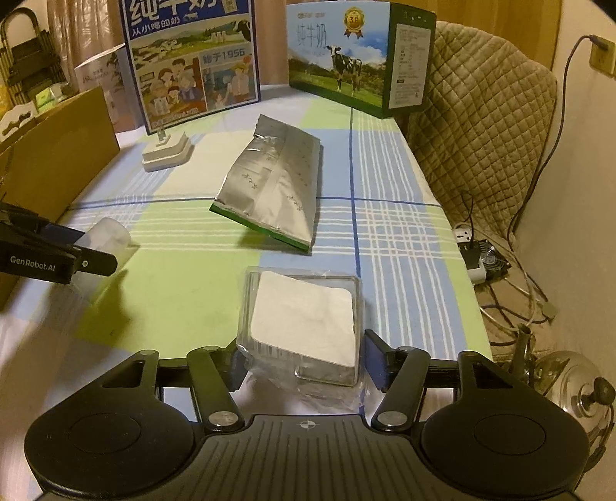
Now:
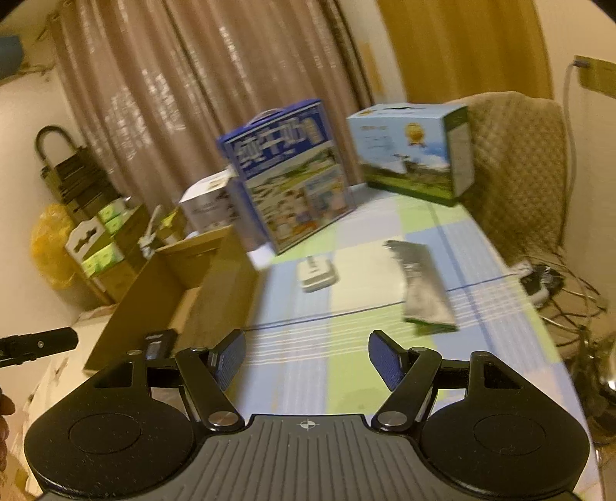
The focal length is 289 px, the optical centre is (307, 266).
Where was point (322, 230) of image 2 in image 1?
[211, 115]
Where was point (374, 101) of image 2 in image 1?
hidden
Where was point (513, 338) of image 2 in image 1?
[410, 298]
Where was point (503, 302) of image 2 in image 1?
[411, 237]
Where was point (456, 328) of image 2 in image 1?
[312, 252]
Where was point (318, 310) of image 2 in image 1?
[143, 192]
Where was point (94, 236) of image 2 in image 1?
[25, 121]
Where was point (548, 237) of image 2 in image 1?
[502, 216]
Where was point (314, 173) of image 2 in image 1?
[216, 45]
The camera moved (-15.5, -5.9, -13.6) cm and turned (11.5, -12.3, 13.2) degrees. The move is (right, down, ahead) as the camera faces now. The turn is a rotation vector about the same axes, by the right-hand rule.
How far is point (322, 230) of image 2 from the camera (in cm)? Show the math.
In image 1: (211, 115)
Lens distortion: too large to triangulate
Estimated depth ≈ 66.4 cm
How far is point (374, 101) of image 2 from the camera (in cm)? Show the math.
In image 1: hidden, so can't triangulate
Estimated depth ≈ 130.0 cm
